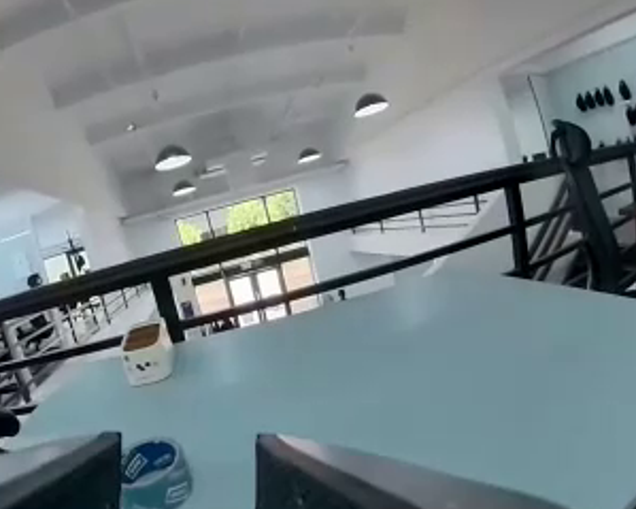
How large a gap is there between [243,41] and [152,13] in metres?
1.493

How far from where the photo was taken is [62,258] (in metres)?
4.083

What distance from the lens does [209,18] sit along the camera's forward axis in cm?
346.1

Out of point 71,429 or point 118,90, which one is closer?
point 71,429

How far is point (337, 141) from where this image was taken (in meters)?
7.542

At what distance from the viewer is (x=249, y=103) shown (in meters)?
5.643

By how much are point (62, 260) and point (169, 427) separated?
531.9 centimetres

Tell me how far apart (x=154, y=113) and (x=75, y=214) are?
86.14 inches

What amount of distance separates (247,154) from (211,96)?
167.3cm

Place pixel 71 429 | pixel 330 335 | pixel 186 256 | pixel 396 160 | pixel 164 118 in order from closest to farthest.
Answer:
pixel 71 429 < pixel 330 335 < pixel 186 256 < pixel 164 118 < pixel 396 160

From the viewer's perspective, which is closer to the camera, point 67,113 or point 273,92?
point 67,113

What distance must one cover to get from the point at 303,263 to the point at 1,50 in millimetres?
6797

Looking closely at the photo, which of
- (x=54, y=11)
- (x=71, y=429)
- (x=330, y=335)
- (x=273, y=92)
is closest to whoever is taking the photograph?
(x=71, y=429)

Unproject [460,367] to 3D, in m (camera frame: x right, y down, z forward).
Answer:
(0.229, 0.167, 0.513)

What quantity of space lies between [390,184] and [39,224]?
669.1 centimetres

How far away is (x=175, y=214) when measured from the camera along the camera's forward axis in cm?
613.1

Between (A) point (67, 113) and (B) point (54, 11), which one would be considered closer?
(B) point (54, 11)

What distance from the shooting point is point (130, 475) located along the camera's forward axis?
0.292 meters

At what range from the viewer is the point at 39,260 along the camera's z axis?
3748mm

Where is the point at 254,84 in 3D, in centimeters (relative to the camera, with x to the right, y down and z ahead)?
(-93.2, -300.3, 533.4)

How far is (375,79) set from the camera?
6587 millimetres

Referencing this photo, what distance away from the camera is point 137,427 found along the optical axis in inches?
16.88

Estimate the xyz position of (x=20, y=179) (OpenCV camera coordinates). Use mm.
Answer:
(-2958, -860, 2303)
